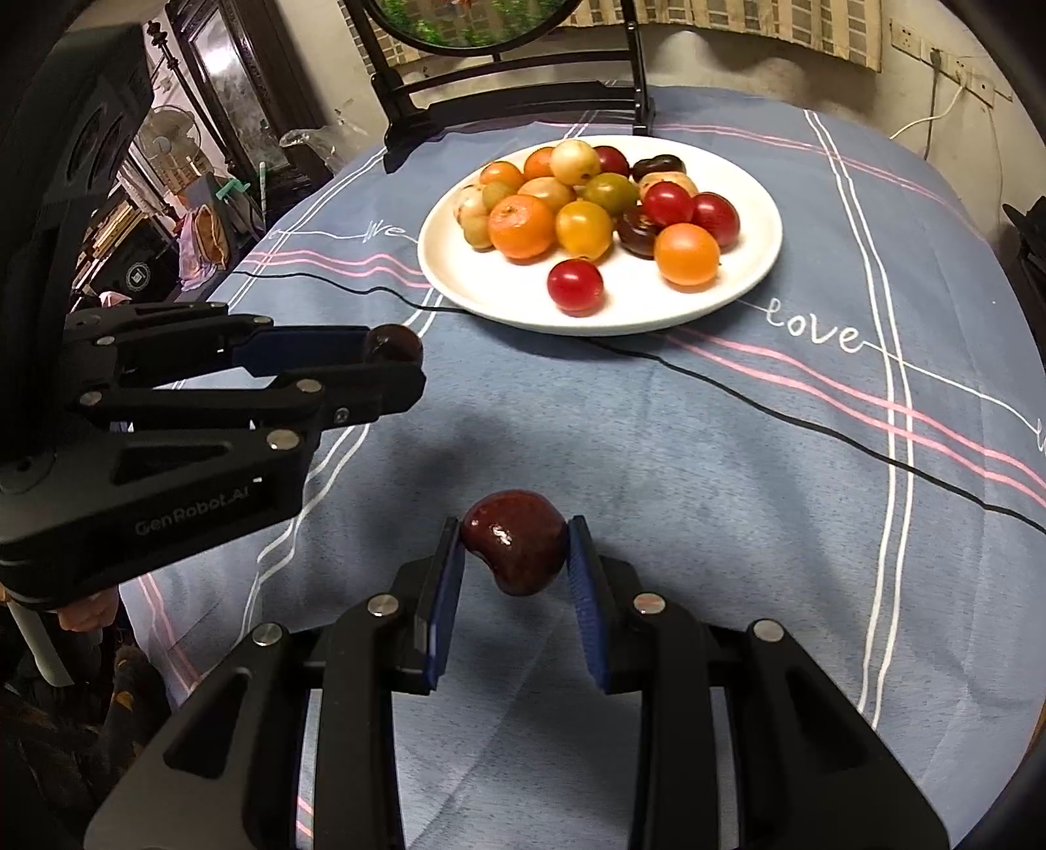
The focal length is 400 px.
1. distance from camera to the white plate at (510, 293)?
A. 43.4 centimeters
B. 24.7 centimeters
B
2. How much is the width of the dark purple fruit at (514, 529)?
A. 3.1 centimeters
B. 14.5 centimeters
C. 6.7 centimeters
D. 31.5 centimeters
A
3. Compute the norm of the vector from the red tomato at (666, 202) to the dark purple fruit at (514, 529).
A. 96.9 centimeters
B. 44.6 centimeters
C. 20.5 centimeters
C
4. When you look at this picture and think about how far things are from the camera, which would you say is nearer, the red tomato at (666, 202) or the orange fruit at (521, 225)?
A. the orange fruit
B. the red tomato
B
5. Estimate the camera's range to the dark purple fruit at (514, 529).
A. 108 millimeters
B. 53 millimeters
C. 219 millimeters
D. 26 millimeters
A
